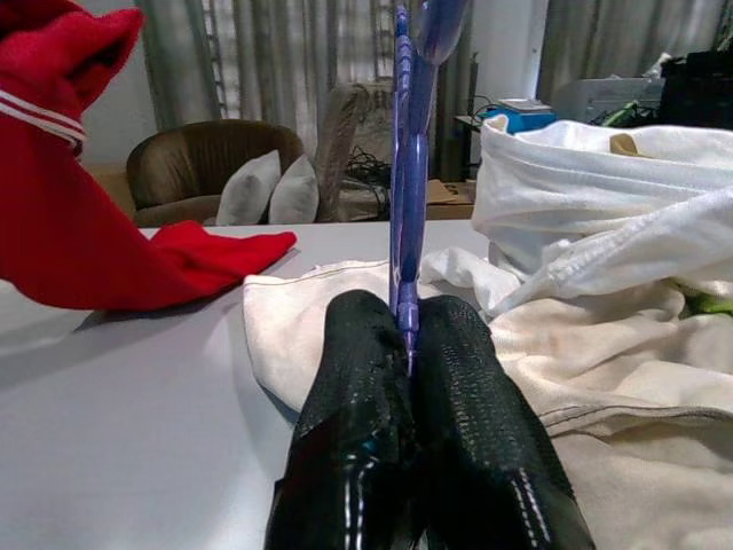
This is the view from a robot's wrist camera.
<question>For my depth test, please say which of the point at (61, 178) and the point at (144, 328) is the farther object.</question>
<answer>the point at (144, 328)</answer>
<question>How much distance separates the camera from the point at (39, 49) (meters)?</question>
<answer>around 0.248 m</answer>
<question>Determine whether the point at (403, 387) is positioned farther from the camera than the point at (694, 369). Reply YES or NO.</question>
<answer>NO</answer>
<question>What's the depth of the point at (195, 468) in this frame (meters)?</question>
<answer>around 0.274 m</answer>
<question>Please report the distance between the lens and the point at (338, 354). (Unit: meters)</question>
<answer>around 0.071 m</answer>
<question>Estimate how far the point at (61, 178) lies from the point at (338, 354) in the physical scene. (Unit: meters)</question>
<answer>around 0.305 m</answer>
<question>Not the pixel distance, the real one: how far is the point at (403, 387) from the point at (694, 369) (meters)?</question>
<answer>around 0.190 m</answer>
